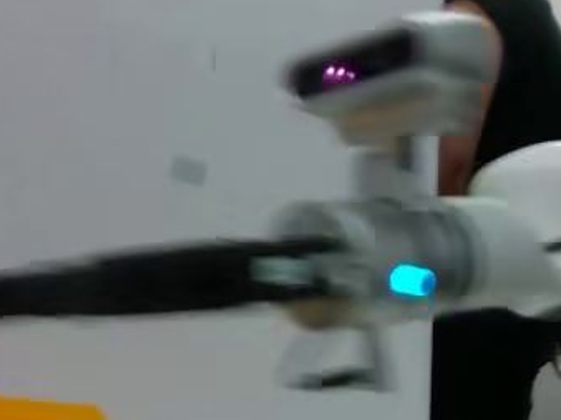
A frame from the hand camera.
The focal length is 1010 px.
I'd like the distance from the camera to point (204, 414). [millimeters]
859 mm, roughly.
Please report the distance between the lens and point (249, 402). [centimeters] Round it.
The depth is 85 cm.
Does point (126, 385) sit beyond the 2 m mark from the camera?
No
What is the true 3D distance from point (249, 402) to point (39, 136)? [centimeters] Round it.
Close to 29 cm.
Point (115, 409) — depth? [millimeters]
871 mm or so.
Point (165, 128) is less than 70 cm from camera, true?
No
